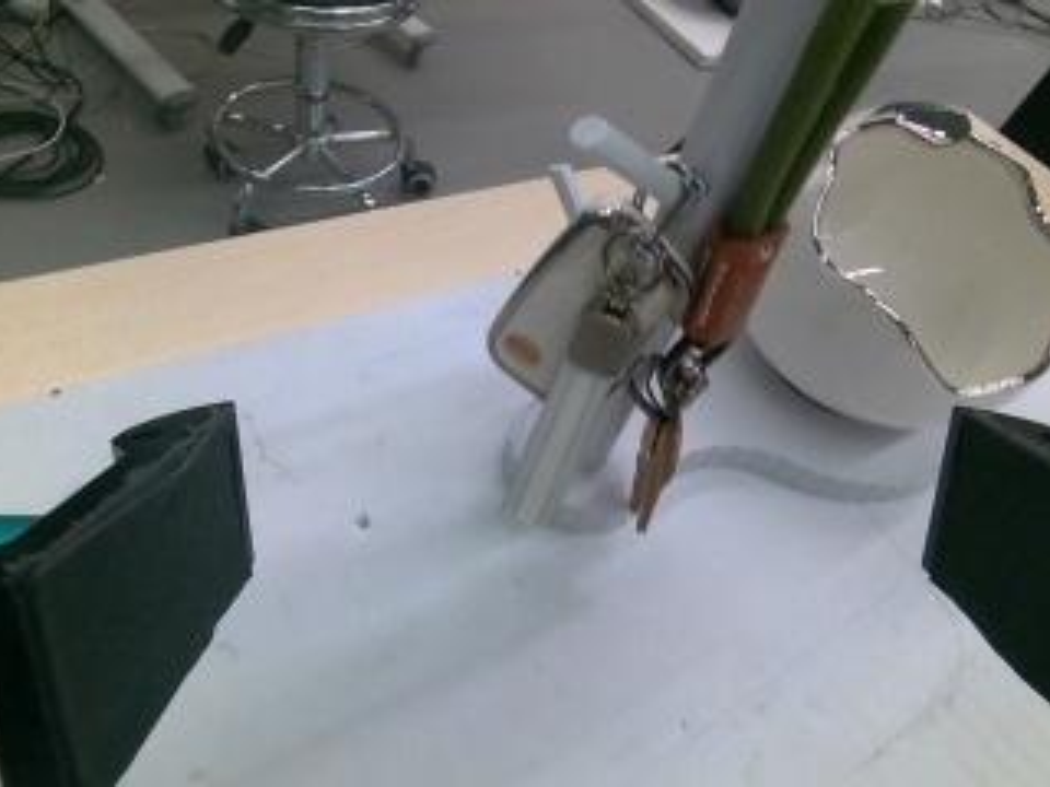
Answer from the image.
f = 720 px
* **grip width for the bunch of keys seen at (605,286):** 3.6 cm
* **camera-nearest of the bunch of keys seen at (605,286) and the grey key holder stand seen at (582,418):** the bunch of keys
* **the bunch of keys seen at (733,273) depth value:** 17.2 cm
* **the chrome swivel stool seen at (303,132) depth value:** 118.5 cm
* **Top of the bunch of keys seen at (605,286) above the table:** 12.9 cm
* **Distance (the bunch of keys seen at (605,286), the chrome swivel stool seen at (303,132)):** 114.2 cm
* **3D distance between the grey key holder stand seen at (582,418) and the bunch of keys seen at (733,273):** 6.7 cm
